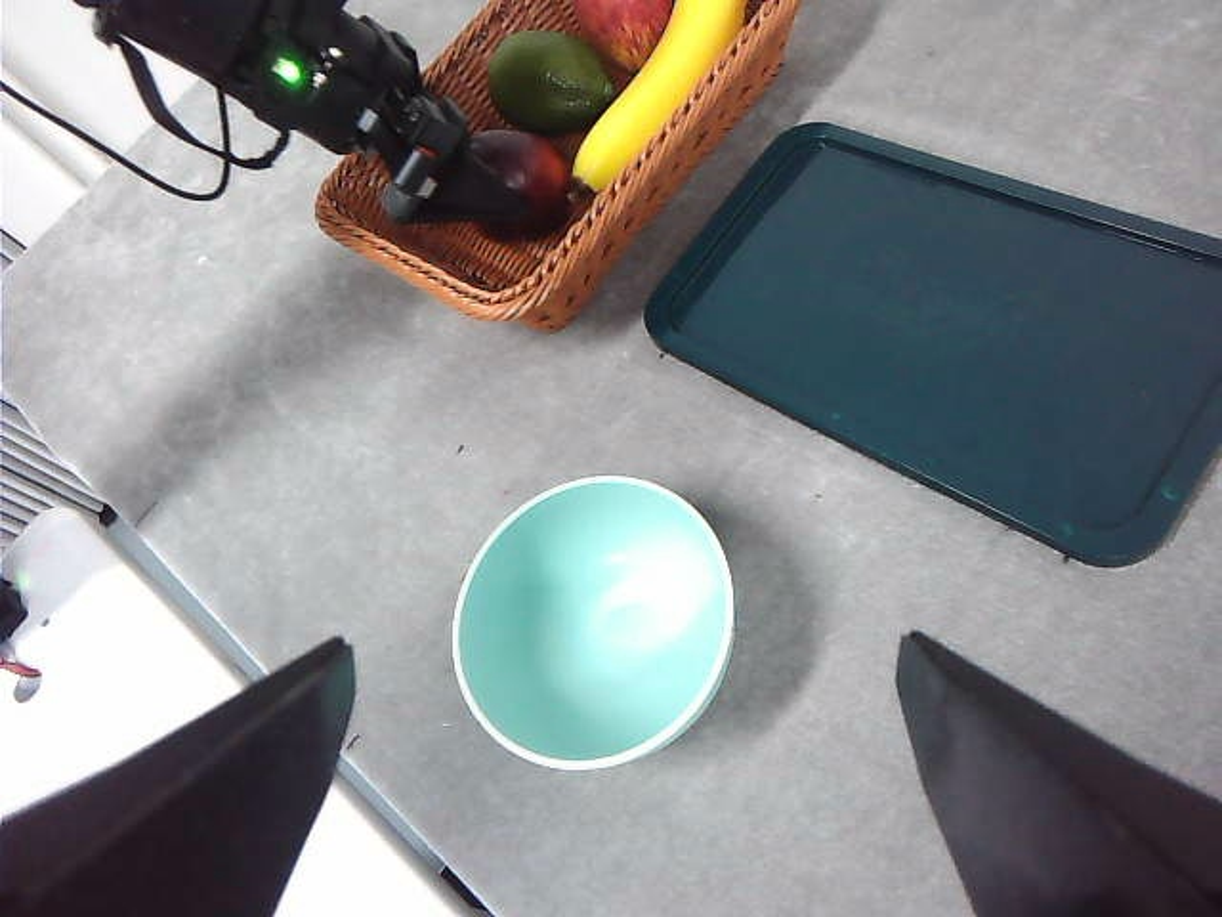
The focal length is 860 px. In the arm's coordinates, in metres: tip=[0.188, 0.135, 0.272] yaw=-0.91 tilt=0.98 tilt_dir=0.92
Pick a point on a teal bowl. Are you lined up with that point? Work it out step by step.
Teal bowl: at (596, 600)
Going straight down, the gripper lands at: (854, 872)
Error right in the image: about -0.102 m
Error up in the image: about 0.116 m
Image right, in the arm's axes = (cos(yaw), sin(yaw)) = (cos(-0.91), sin(-0.91)) = (0.614, -0.790)
Image up, in the arm's axes = (-sin(yaw), cos(yaw)) = (0.790, 0.614)
Move = error right * image right + error up * image up = -0.102 * (0.614, -0.790) + 0.116 * (0.790, 0.614) = (0.029, 0.152) m
Goal = tip + move = (0.188, 0.135) + (0.029, 0.152) = (0.217, 0.287) m
Length of the move = sqrt(0.029^2 + 0.152^2) = 0.155 m
Lined up (within 0.02 m)? 0.155 >= 0.02, so no
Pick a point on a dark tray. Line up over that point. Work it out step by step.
Dark tray: at (999, 335)
Going straight down, the gripper lands at: (854, 872)
Error right in the image: about 0.096 m
Error up in the image: about 0.221 m
Image right, in the arm's axes = (cos(yaw), sin(yaw)) = (cos(-0.91), sin(-0.91)) = (0.614, -0.790)
Image up, in the arm's axes = (-sin(yaw), cos(yaw)) = (0.790, 0.614)
Move = error right * image right + error up * image up = 0.096 * (0.614, -0.790) + 0.221 * (0.790, 0.614) = (0.234, 0.060) m
Goal = tip + move = (0.188, 0.135) + (0.234, 0.060) = (0.422, 0.195) m
Length of the move = sqrt(0.234^2 + 0.060^2) = 0.242 m
Lined up already (within 0.02 m)? 0.242 >= 0.02, so no
